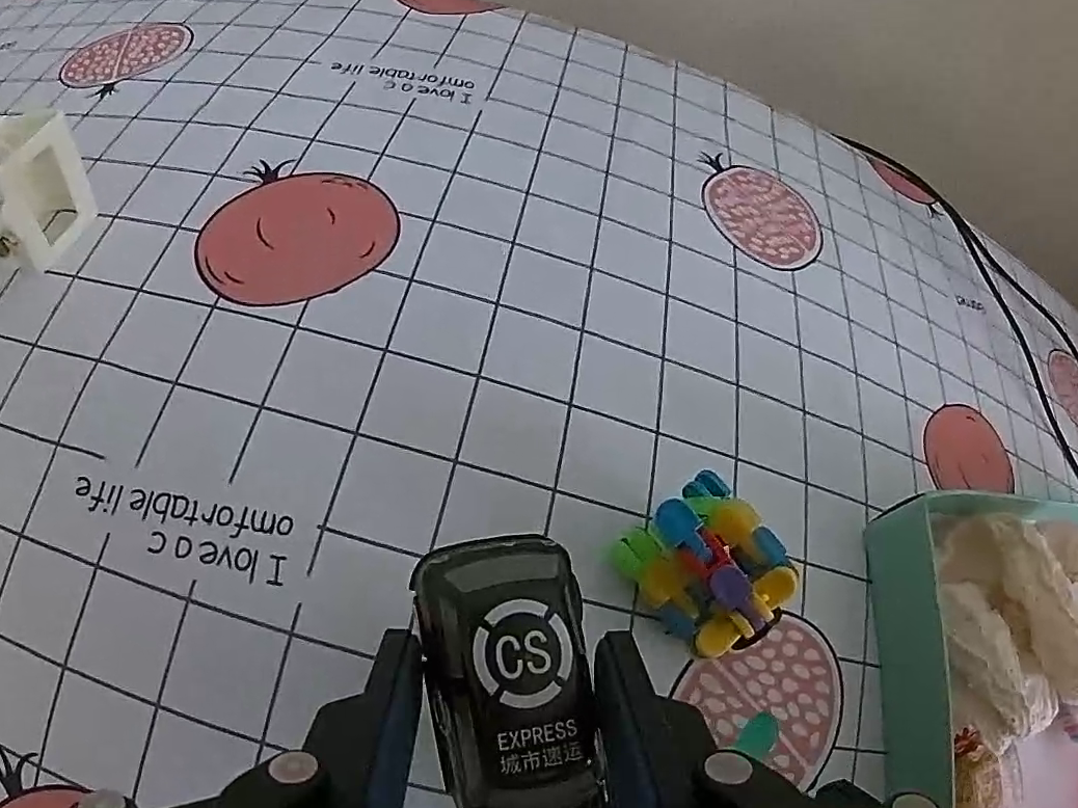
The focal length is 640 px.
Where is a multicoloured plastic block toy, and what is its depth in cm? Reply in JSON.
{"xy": [715, 576], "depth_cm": 14.5}
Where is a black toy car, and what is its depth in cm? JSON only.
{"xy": [507, 674], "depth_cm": 10.5}
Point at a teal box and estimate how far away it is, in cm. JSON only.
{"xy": [899, 539], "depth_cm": 18.0}
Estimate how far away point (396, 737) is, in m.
0.092
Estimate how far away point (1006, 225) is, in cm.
36.9
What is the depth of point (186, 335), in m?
0.177
